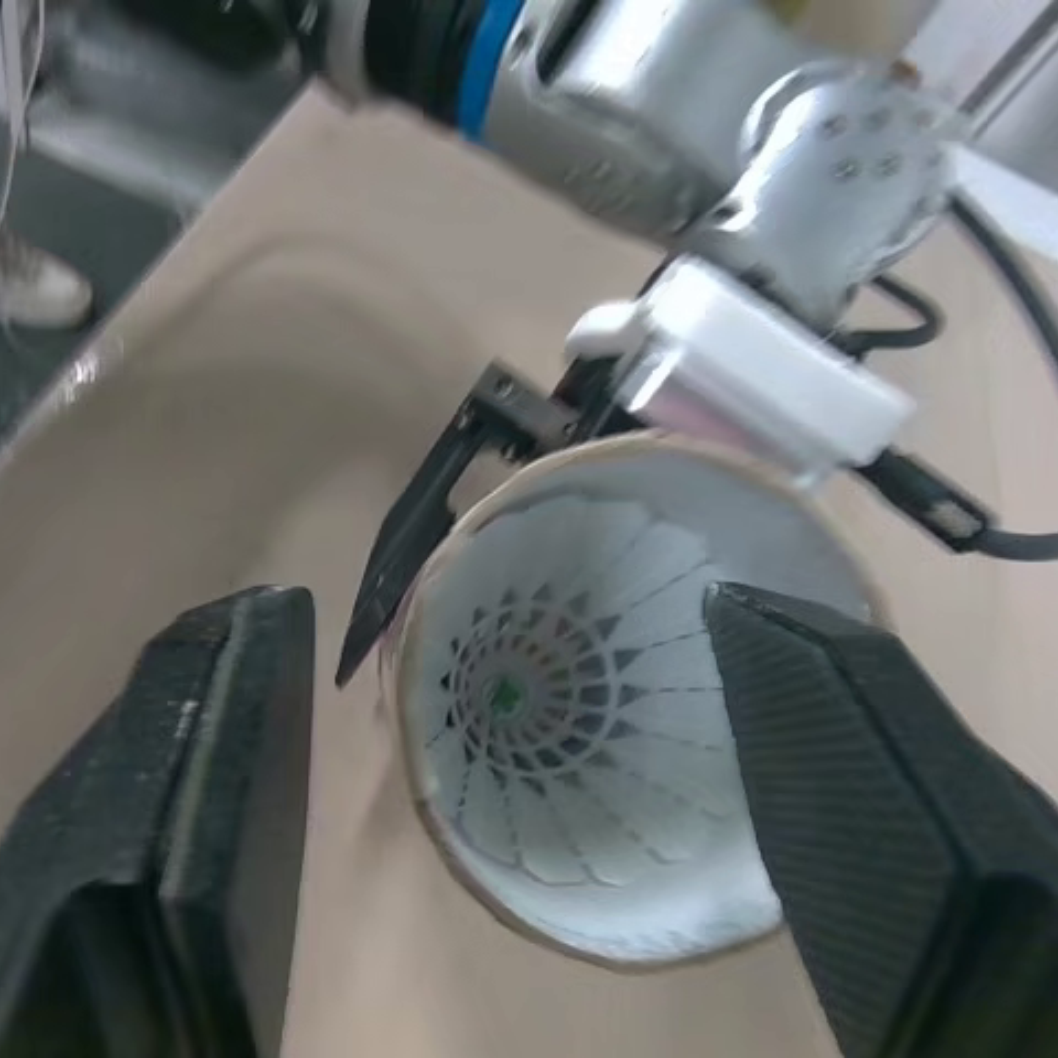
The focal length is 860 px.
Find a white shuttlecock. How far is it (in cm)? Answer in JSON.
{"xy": [567, 732], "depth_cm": 17.1}
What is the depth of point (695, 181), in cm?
21.3
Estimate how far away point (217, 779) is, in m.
0.06
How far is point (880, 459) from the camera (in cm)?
17.4
